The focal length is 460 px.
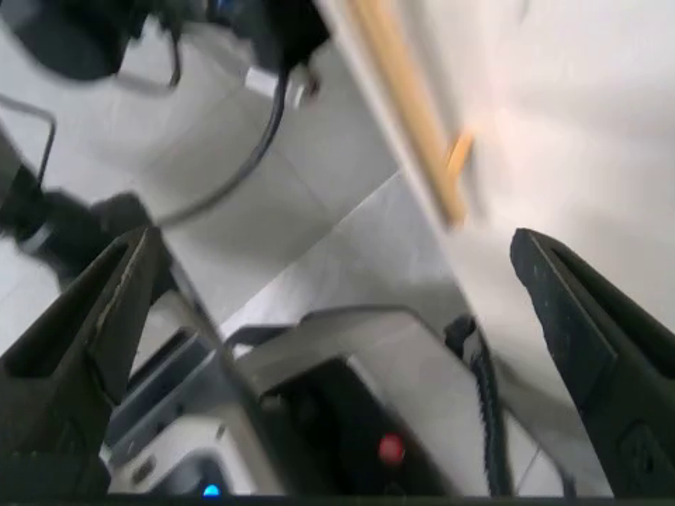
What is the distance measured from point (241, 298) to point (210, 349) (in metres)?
0.578

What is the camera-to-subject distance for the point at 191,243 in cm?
83.3

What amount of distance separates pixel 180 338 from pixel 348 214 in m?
0.610

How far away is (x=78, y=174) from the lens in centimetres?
65.3

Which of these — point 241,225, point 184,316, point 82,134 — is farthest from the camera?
point 241,225

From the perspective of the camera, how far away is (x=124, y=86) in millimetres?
614

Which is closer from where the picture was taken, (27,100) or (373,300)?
(27,100)

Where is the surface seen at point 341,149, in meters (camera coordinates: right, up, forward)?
(0.005, 0.193, 0.860)

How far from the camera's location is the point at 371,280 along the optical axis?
2.951 feet

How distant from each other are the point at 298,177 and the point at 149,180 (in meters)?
0.267

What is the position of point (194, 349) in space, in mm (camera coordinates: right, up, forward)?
(-131, -88, 413)

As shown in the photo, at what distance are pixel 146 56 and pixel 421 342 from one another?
0.533 meters

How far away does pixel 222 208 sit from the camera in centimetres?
81.7

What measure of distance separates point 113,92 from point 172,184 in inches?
6.83

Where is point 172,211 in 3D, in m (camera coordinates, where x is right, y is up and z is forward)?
(-0.283, 0.071, 0.770)

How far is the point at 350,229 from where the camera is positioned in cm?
96.8

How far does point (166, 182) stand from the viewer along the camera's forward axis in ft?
2.392

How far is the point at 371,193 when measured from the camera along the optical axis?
3.184 ft

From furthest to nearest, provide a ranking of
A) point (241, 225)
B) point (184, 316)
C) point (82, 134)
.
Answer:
point (241, 225) → point (82, 134) → point (184, 316)

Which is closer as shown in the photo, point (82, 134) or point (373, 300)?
point (82, 134)

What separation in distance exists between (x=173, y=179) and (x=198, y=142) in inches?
2.97

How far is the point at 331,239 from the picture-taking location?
98.6 cm

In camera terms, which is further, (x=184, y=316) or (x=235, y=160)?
(x=235, y=160)
